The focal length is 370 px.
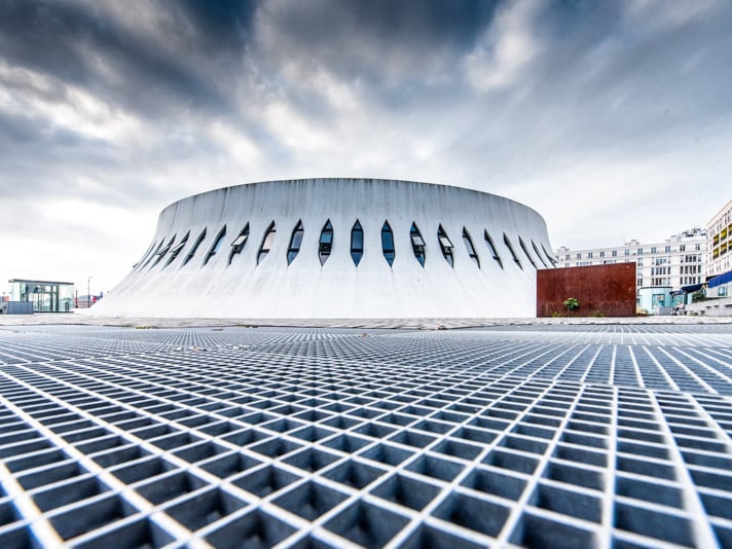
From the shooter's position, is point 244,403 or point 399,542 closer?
point 399,542

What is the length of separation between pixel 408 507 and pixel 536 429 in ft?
2.90

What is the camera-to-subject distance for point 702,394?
233 centimetres

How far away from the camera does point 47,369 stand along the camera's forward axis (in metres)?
3.24

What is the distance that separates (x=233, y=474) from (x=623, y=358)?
4.26 meters

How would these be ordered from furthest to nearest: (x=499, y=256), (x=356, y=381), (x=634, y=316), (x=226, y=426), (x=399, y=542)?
(x=499, y=256), (x=634, y=316), (x=356, y=381), (x=226, y=426), (x=399, y=542)

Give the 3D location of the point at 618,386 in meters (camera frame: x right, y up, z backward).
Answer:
(1.77, -0.78, -2.60)

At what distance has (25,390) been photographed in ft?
7.87

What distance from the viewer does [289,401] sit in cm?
218

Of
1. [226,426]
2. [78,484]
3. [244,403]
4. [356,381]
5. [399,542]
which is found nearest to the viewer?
[399,542]

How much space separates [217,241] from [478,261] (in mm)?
20206

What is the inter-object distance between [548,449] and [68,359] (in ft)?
15.0

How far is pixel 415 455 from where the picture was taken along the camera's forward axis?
133cm

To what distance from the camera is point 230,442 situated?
151cm

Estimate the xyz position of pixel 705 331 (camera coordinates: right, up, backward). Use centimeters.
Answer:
(769, -129, -842)

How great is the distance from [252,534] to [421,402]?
138cm

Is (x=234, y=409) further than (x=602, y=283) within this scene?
No

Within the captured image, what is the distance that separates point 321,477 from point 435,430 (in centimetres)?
70

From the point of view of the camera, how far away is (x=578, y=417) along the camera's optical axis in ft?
6.05

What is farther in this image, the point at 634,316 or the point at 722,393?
the point at 634,316

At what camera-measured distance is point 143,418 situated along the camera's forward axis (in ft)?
5.85

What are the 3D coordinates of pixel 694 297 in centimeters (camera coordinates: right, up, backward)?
(3968, -279, -4492)

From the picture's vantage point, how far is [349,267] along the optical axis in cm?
2528
